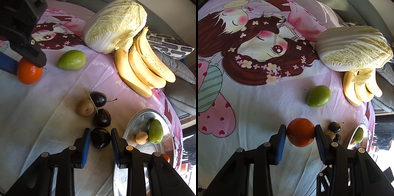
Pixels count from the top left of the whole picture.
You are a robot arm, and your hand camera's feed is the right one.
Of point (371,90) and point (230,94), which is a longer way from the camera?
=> point (371,90)
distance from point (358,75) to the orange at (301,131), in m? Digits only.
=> 0.175
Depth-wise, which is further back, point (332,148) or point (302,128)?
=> point (302,128)
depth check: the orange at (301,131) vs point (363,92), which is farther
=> point (363,92)
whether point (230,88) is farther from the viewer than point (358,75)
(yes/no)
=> No
